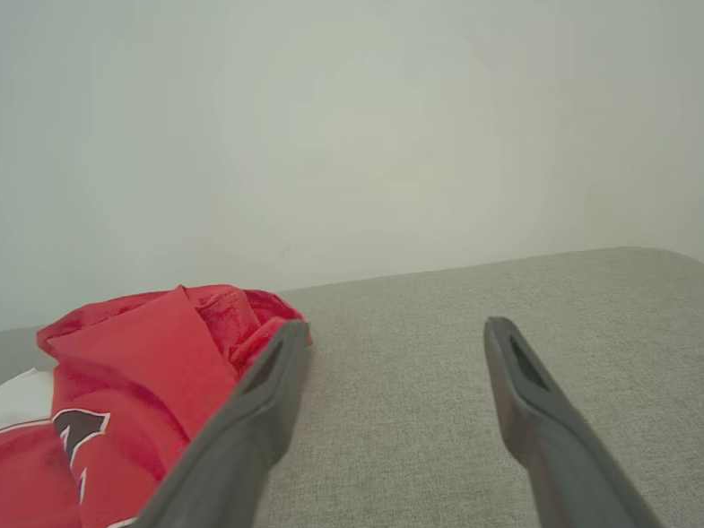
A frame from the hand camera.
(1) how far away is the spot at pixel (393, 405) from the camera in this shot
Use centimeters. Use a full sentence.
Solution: The z-distance from the camera to the spot at pixel (393, 405) is 26.9 centimeters.
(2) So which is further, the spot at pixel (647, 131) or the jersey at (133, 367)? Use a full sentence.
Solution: Given the spot at pixel (647, 131) and the jersey at (133, 367), the farther one from the lens is the spot at pixel (647, 131).
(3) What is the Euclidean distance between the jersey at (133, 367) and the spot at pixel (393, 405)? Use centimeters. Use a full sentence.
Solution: The Euclidean distance from the jersey at (133, 367) to the spot at pixel (393, 405) measures 14.8 centimeters.
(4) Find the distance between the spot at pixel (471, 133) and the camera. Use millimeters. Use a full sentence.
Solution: Measured from the camera, the spot at pixel (471, 133) is 598 millimeters away.
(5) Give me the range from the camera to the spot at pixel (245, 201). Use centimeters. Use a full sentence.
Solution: In camera coordinates, the spot at pixel (245, 201) has a depth of 64.8 centimeters.
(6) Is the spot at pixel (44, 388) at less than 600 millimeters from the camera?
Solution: Yes
